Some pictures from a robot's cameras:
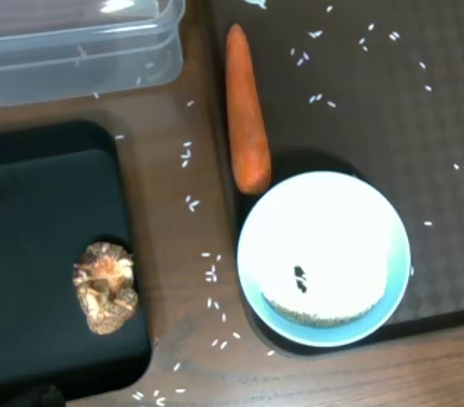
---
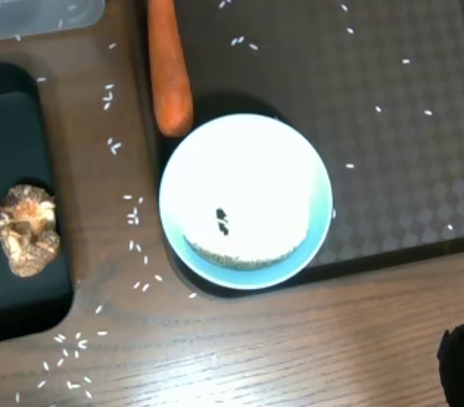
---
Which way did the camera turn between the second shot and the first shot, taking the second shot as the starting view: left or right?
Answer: left
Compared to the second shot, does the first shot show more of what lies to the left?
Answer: yes
